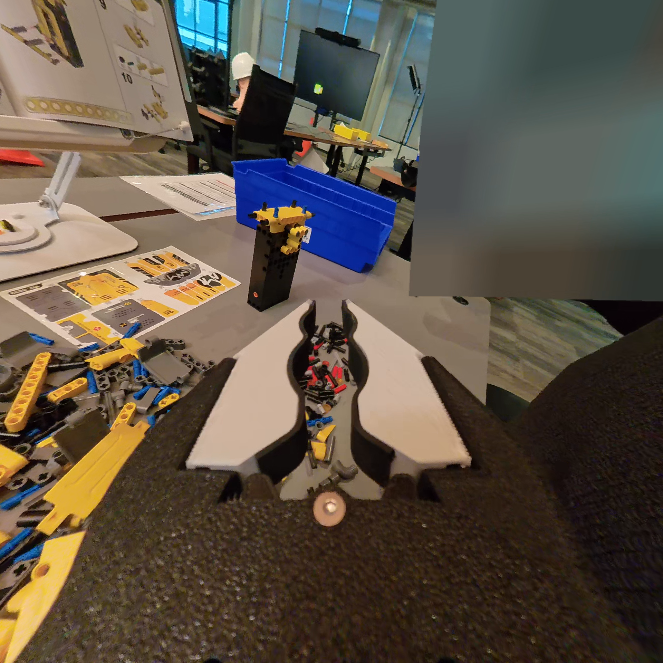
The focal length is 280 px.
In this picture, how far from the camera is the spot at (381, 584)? The spot at (381, 584) sits 0.043m from the camera.
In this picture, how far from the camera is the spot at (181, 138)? The spot at (181, 138) sits 0.354m from the camera.
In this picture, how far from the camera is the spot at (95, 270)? The spot at (95, 270) sits 0.325m from the camera.
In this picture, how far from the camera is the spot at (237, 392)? The spot at (237, 392) sits 0.082m from the camera.
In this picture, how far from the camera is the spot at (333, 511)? The spot at (333, 511) sits 0.053m from the camera.
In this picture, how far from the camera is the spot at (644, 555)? The spot at (644, 555) sits 0.150m from the camera.
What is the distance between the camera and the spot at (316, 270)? From the viewpoint of this photo, the spot at (316, 270) is 0.486m away.
